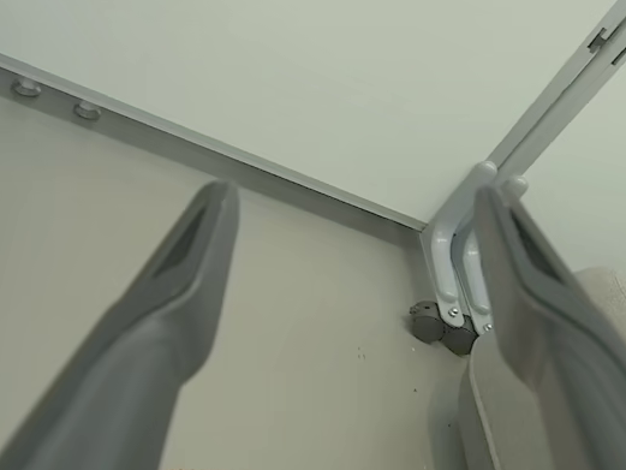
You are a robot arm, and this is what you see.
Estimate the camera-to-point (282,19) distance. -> Roughly 76 centimetres from the viewpoint.
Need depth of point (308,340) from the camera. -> 81 centimetres.
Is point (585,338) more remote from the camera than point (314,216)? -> nope
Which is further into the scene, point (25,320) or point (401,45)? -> Looks like point (401,45).
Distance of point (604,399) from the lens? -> Approximately 7 centimetres.
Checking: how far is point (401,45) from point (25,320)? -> Estimated: 57 centimetres.
